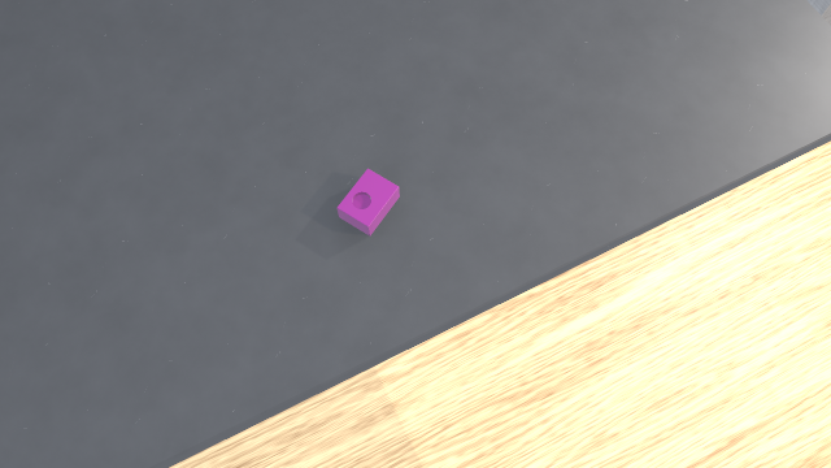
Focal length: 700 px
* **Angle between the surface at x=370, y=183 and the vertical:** 90°
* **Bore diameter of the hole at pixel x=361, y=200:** 0.9 inches
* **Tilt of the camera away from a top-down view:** 24°
